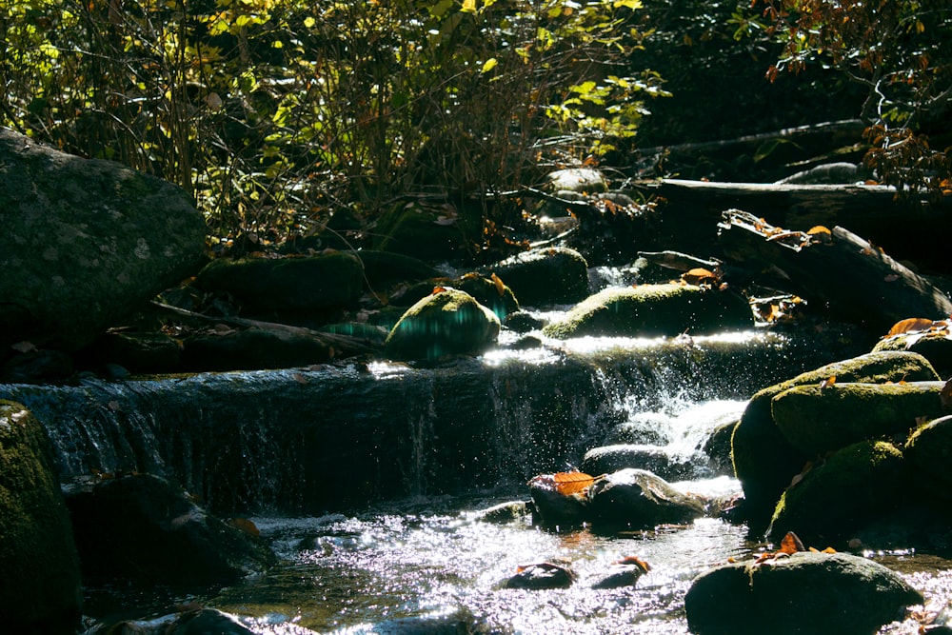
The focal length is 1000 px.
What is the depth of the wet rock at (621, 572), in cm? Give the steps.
Opposite edges: (592, 588), (649, 565)
True size ≈ 26.5 cm
Size in pixels = sqrt((649 - 592)^2 + (588 - 565)^2) = 61 px
Distance from the camera = focal length * true size / size in pixels = 1000 * 26.5 / 61 = 434.4 cm
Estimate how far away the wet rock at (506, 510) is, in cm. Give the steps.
Opposite edges: (477, 519), (529, 506)
True size ≈ 30.0 cm
Size in pixels = sqrt((529 - 477)^2 + (519 - 506)^2) = 54 px
Distance from the camera = focal length * true size / size in pixels = 1000 * 30.0 / 54 = 555.6 cm
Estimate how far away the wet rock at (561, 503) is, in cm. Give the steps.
Opposite edges: (531, 500), (589, 500)
True size ≈ 31.0 cm
Size in pixels = 589 - 531 = 58 px
Distance from the camera = focal length * true size / size in pixels = 1000 * 31.0 / 58 = 534.5 cm
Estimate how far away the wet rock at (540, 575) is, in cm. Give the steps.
Opposite edges: (506, 581), (575, 577)
True size ≈ 29.9 cm
Size in pixels = sqrt((575 - 506)^2 + (581 - 577)^2) = 69 px
Distance from the camera = focal length * true size / size in pixels = 1000 * 29.9 / 69 = 433.3 cm
